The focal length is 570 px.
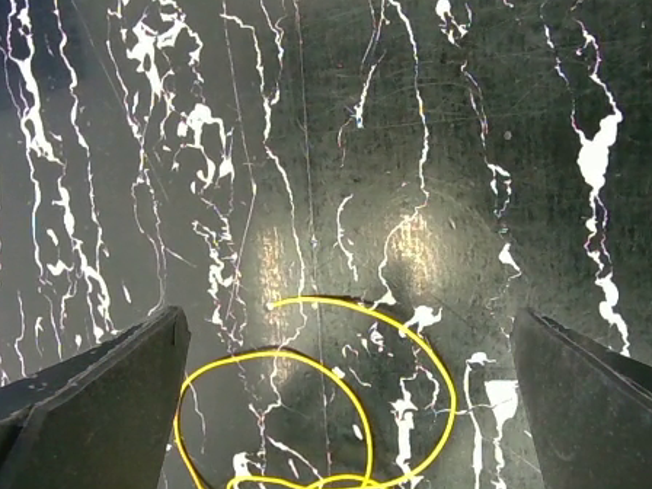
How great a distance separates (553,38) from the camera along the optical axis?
0.691ft

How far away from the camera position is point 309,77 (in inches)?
10.34

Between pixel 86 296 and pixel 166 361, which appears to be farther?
pixel 86 296

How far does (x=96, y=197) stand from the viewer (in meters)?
0.343

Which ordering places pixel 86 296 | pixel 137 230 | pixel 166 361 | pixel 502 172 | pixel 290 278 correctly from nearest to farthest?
pixel 166 361
pixel 502 172
pixel 290 278
pixel 137 230
pixel 86 296

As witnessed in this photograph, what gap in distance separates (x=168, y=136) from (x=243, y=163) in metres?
0.051

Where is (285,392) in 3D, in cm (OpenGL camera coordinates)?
(-2.1, -7.7, -29.9)

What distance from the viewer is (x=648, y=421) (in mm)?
79

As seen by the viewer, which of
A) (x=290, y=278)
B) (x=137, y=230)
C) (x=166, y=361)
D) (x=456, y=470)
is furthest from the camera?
(x=137, y=230)

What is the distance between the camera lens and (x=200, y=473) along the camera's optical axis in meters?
0.340

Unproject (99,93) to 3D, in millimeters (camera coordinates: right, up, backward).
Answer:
(-128, 85, -328)

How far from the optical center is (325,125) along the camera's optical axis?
0.263 m

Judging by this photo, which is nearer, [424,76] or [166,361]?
[166,361]

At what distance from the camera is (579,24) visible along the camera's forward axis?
205mm

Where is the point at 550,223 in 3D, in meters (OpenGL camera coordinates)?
(0.089, 0.008, -0.221)

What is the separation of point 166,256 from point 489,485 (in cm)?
20.5

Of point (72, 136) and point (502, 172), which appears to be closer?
point (502, 172)

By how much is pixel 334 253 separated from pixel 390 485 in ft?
0.383

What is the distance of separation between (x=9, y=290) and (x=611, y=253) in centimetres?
37.7

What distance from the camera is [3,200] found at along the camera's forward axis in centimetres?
38.7

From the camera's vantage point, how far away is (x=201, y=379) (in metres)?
0.326

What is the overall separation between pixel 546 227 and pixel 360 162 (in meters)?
0.086

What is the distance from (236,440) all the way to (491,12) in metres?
0.252
